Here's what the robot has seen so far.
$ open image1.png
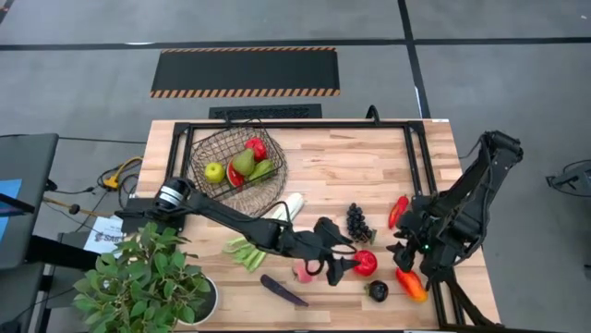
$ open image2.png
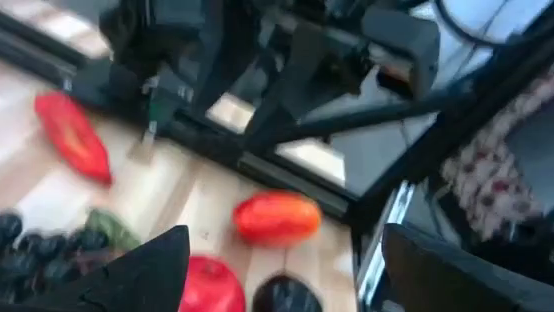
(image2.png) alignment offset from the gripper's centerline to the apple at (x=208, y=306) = 1.7 inches left, 4.0 inches down
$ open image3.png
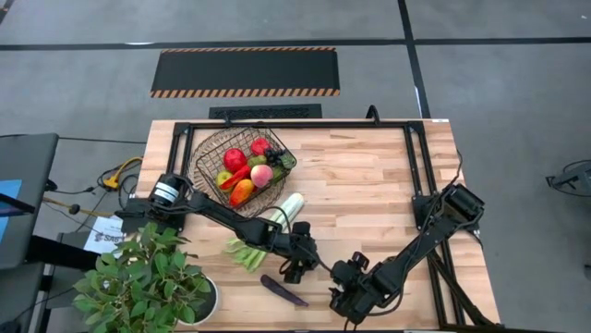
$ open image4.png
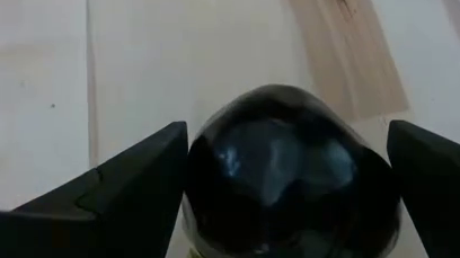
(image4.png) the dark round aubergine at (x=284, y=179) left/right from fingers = 0.1 inches left
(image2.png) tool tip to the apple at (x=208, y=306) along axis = 3.4 inches
